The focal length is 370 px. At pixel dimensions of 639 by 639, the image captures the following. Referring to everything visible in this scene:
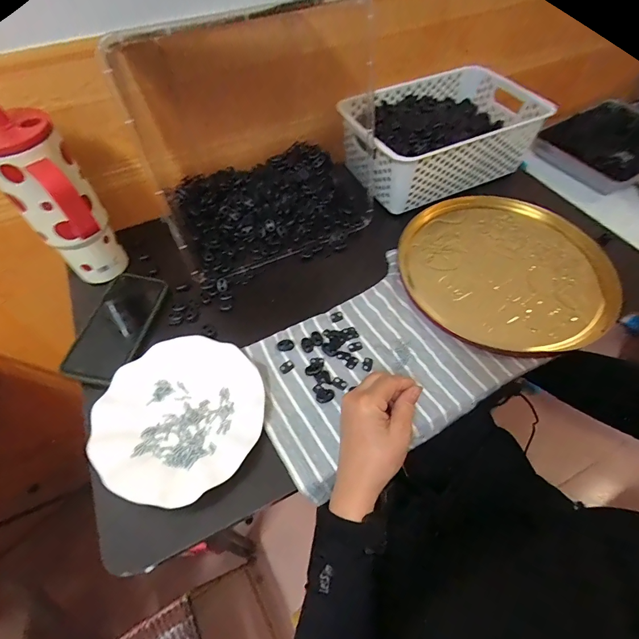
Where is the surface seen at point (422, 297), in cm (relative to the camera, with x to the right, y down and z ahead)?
(14.2, -3.1, 50.9)

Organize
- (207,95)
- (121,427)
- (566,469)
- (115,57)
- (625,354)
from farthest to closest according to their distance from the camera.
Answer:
(566,469) → (625,354) → (207,95) → (115,57) → (121,427)

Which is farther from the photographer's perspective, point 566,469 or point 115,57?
point 566,469

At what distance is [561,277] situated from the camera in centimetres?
53.2

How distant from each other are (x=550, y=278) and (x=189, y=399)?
518mm

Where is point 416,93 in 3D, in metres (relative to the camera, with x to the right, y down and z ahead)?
(0.179, -0.415, 0.676)

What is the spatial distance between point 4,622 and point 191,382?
99.0 cm

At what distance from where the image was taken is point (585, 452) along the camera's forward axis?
1070 mm

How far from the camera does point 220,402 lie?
43.0cm

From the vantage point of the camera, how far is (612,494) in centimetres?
110.1

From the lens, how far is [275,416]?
1.376 ft

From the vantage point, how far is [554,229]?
588mm

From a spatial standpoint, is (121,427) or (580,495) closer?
(121,427)

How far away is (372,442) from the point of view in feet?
1.134

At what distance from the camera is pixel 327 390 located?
437mm

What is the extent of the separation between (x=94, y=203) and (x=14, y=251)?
0.689 feet

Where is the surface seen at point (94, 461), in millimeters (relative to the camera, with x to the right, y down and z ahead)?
(-230, 145, 376)

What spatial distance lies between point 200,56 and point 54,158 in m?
0.234

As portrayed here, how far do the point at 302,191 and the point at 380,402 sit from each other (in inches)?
15.13

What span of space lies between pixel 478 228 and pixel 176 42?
1.642 ft

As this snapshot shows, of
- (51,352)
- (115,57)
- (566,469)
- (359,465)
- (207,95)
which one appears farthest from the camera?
(566,469)

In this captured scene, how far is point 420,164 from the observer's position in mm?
534

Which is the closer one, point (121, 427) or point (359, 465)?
point (359, 465)
